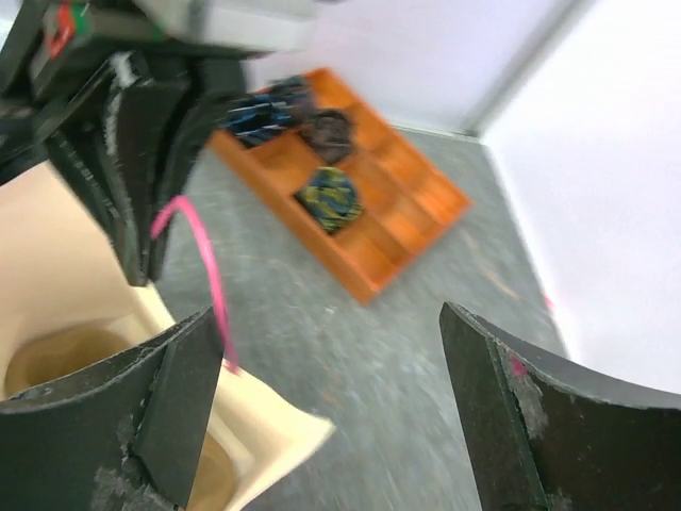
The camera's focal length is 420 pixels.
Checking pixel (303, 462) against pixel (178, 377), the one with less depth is pixel (178, 377).
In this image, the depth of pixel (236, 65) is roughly 154 millimetres.
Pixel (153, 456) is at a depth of 90 millimetres.
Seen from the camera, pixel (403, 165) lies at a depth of 712 millimetres.
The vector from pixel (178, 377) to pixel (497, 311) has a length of 610 millimetres.
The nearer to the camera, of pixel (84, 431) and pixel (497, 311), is pixel (84, 431).
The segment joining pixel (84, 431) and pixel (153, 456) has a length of 29 millimetres.
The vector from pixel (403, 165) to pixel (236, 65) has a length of 584 millimetres.
